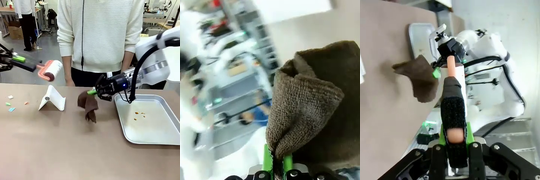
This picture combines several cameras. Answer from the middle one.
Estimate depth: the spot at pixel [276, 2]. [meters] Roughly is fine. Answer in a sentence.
The estimated depth of the spot at pixel [276, 2] from the camera is 0.25 meters.
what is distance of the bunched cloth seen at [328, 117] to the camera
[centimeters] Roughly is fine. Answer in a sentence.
Looking through the camera, the bunched cloth seen at [328, 117] is about 11 centimeters away.
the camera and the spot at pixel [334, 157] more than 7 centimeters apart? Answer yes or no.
Yes
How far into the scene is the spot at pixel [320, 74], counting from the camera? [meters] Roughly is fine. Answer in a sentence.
The distance from the camera to the spot at pixel [320, 74] is 0.13 meters.
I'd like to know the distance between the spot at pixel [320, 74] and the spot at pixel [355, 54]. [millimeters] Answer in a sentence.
In the real scene, the spot at pixel [320, 74] and the spot at pixel [355, 54] are separated by 38 millimeters, point to point.
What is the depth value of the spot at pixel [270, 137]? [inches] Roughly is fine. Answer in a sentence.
The camera is separated from the spot at pixel [270, 137] by 5 inches.
